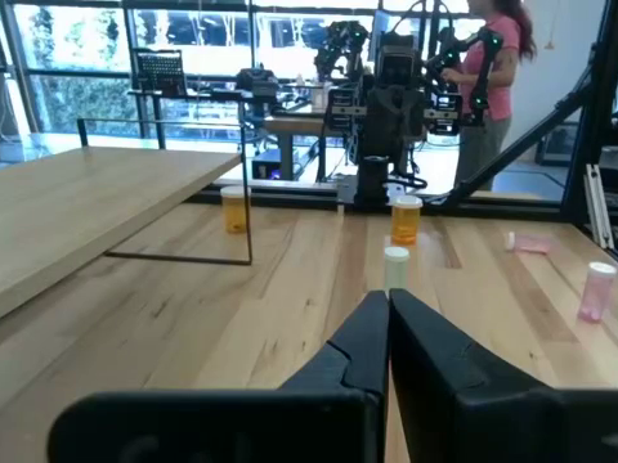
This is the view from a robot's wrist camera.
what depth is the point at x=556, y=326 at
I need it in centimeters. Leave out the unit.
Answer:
41.7
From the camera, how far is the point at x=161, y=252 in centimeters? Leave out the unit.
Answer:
59.6
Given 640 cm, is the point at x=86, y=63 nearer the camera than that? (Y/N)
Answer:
Y
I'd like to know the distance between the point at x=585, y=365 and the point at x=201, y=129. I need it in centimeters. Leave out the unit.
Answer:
377.9
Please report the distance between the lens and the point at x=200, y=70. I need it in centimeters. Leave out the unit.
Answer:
384.4
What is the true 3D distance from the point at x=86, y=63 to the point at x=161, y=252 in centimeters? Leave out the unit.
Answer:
411.6
